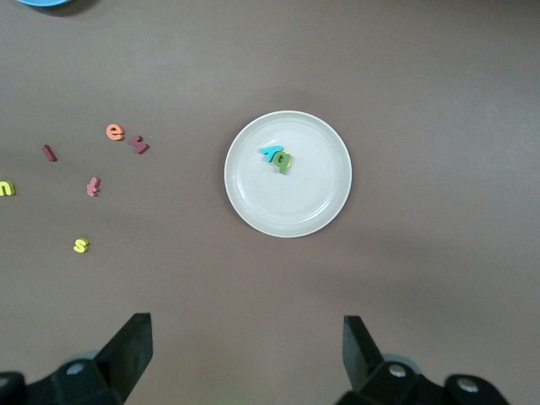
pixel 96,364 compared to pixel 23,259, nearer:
pixel 96,364
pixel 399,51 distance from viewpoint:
48.5 cm
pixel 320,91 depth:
50.4 cm
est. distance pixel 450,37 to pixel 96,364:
57.4 cm
